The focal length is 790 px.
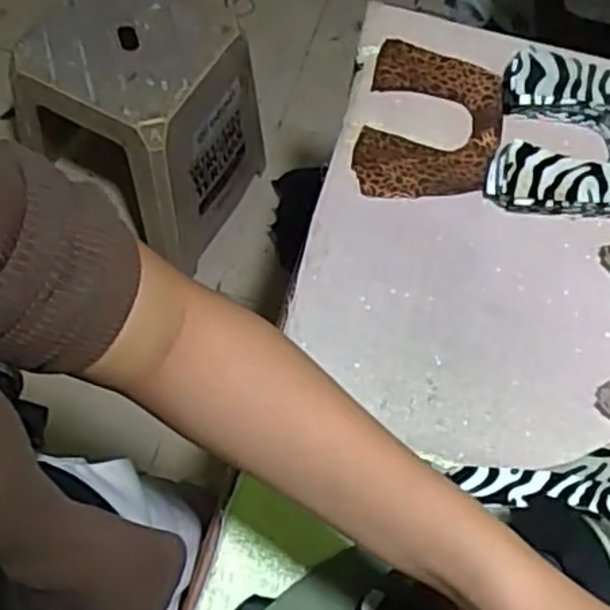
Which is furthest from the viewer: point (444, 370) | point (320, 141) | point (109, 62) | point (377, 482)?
point (320, 141)

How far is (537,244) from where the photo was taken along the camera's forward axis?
683mm

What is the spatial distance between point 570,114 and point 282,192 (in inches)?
31.53

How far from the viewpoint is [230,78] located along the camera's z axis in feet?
4.074

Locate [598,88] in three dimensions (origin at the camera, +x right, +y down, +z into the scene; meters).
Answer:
(0.260, -0.192, 0.698)

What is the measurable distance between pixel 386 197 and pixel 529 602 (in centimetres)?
43.3

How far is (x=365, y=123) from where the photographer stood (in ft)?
2.370

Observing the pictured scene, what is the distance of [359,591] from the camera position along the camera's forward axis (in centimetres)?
53.8

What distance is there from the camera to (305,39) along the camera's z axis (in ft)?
5.474

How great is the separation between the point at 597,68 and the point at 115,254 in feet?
1.765

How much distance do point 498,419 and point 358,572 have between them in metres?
0.161

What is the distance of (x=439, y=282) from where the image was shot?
0.664 metres

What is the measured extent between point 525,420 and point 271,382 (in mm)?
309

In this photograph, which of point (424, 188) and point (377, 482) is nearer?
point (377, 482)

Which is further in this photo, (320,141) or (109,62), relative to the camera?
(320,141)

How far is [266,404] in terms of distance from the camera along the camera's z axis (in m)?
0.365

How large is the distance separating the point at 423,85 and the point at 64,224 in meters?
0.506

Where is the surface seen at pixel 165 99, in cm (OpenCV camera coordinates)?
(-20.2, -29.8, 113.4)

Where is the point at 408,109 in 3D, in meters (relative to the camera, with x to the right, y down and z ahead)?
(0.097, -0.182, 0.735)

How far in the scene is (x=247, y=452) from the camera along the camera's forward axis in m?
0.373

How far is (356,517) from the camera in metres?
0.353

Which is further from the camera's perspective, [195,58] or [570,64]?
[195,58]

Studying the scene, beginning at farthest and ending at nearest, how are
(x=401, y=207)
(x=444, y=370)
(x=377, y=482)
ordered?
(x=401, y=207), (x=444, y=370), (x=377, y=482)
